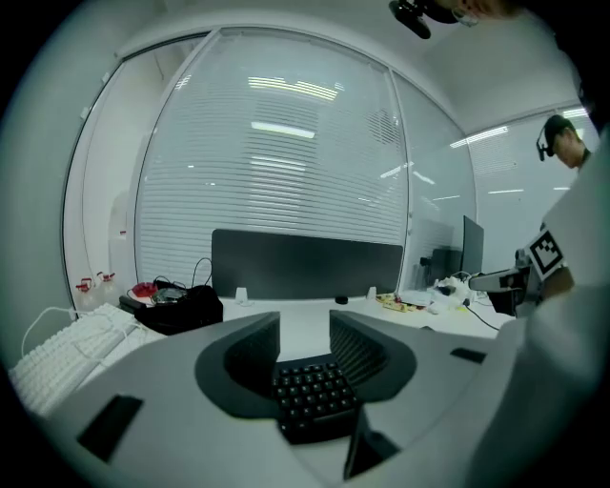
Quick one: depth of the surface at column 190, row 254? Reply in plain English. From the viewpoint of this photo, the surface at column 190, row 254 is 41.7 centimeters away.
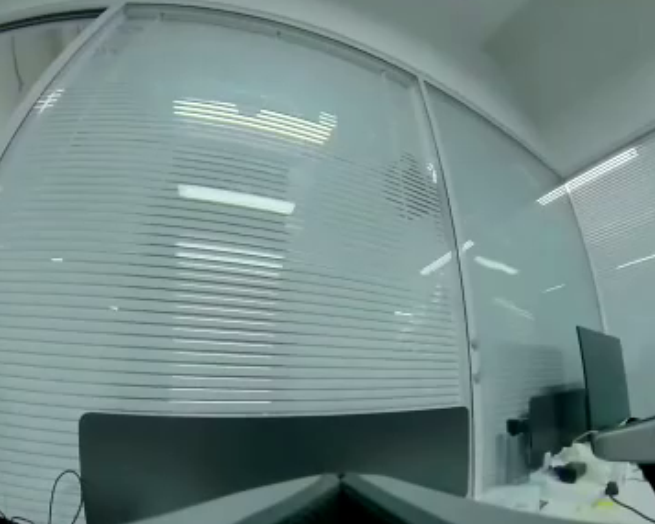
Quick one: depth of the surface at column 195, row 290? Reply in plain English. From the viewpoint of this photo, the surface at column 195, row 290 is 47.5 centimeters away.
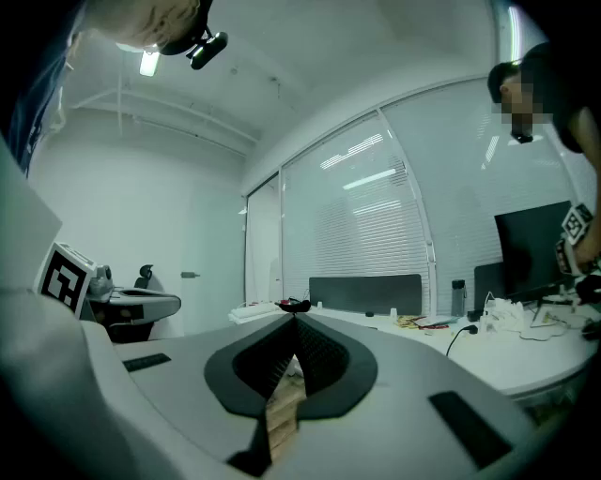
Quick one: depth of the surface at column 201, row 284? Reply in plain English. From the viewpoint of this photo, the surface at column 201, row 284 is 157.8 centimeters away.
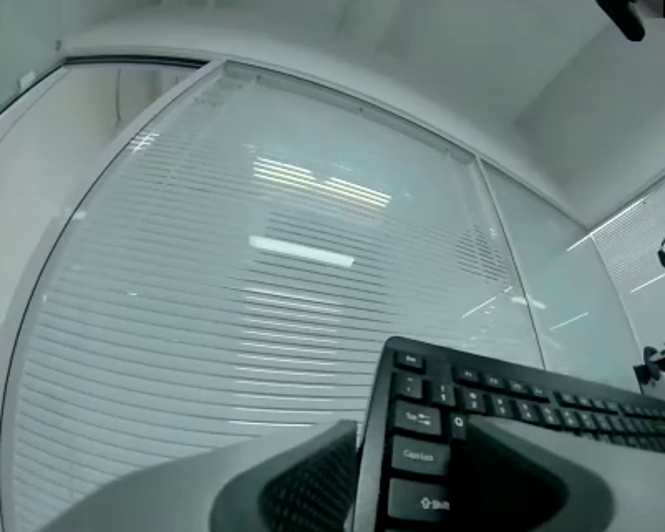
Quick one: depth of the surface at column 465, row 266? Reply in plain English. From the viewpoint of this photo, the surface at column 465, row 266 is 63.6 centimeters away.
